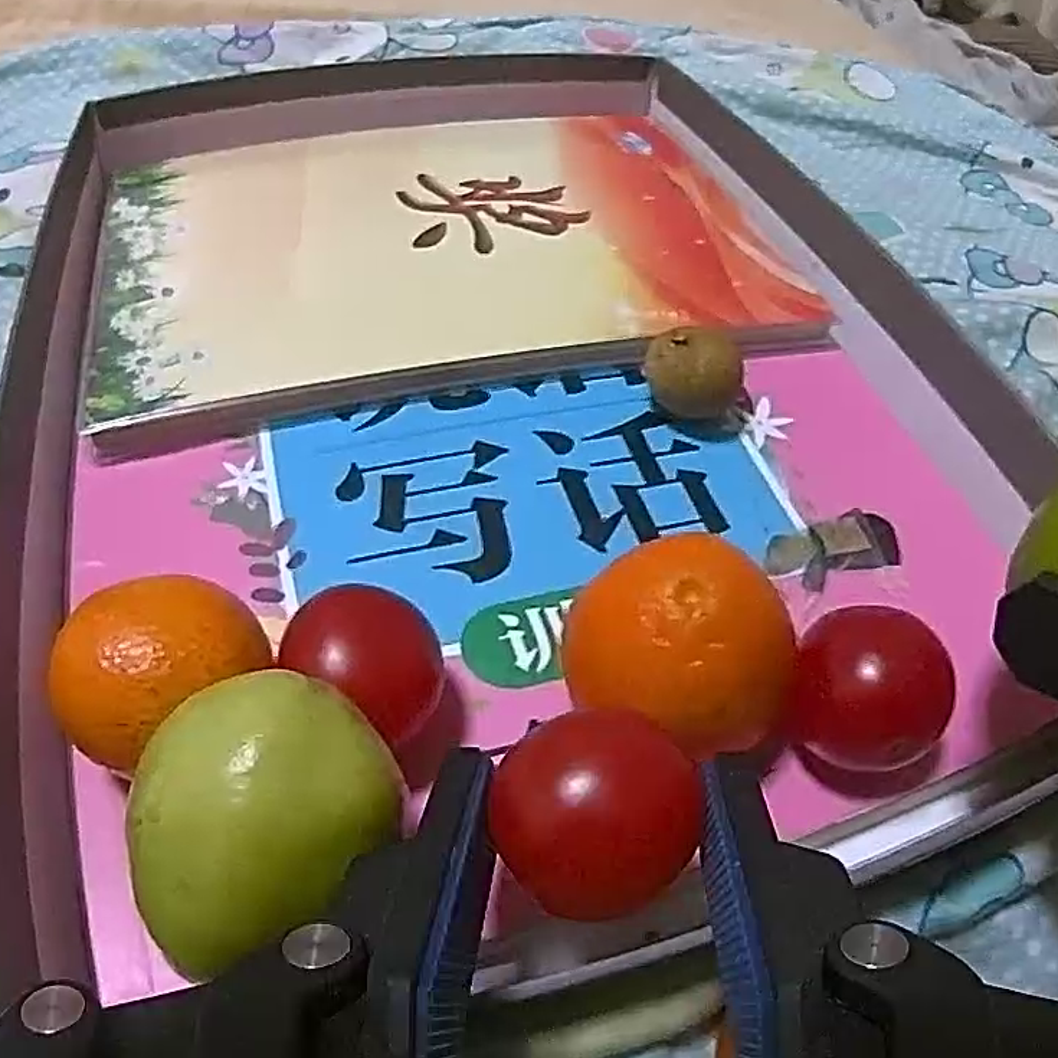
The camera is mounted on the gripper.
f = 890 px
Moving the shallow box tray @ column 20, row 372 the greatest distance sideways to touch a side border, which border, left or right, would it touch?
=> Right
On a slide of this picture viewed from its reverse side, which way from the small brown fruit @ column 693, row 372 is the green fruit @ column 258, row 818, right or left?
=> Right
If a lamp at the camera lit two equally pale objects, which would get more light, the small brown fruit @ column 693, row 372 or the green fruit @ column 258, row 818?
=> The green fruit
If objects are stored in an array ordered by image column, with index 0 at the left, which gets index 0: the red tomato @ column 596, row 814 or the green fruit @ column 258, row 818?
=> The green fruit
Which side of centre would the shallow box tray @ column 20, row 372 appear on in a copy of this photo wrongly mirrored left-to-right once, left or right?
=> Right
